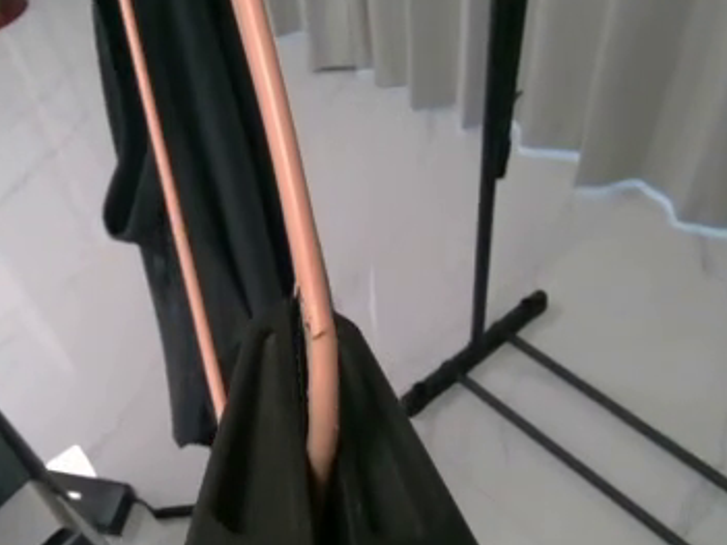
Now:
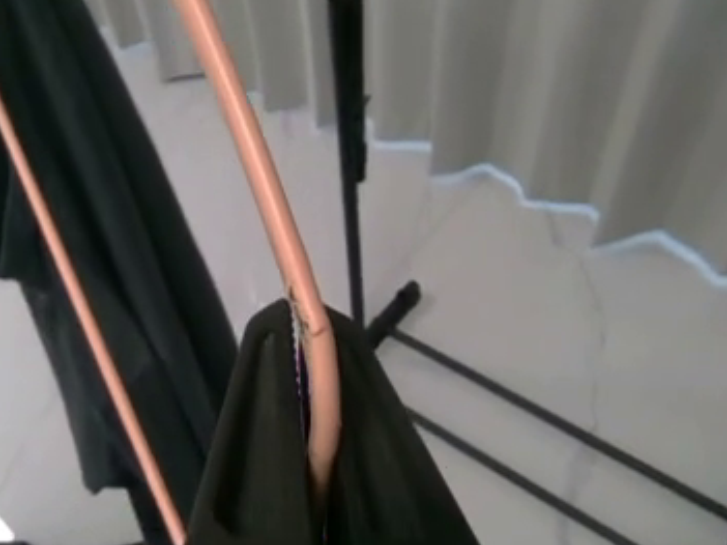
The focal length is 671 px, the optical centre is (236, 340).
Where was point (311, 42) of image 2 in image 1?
[467, 40]
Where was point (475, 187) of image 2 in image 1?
[622, 202]
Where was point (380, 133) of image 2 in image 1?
[526, 139]
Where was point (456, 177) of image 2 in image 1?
[603, 190]
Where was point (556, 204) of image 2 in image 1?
[711, 228]
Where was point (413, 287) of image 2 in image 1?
[540, 296]
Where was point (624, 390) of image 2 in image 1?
out of view
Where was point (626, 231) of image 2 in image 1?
out of view
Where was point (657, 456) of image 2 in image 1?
out of view
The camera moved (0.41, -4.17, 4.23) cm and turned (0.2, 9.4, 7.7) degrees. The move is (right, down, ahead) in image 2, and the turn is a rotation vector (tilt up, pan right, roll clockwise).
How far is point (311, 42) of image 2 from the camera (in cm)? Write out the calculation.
In image 1: (467, 40)
Lens distortion: small
With the camera's turn undone = (467, 40) rotated by (-0.2, -9.4, -7.7) degrees = (310, 34)
Shift in y = 34 - 42 = -8 px, too small to triangulate
Estimated depth ~ 165.9 cm
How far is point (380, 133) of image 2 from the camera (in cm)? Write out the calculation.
In image 1: (526, 139)
Lens distortion: small
With the camera's turn undone = (526, 139) rotated by (-0.2, -9.4, -7.7) degrees = (376, 124)
Shift in y = 124 - 133 = -9 px, too small to triangulate
Estimated depth ~ 173.9 cm
